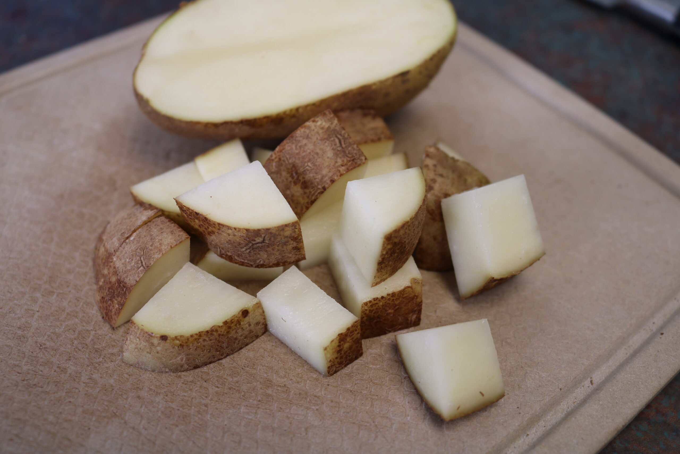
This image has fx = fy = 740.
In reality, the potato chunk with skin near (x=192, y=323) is 1 in wide.
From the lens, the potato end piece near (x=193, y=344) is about 8 in away.
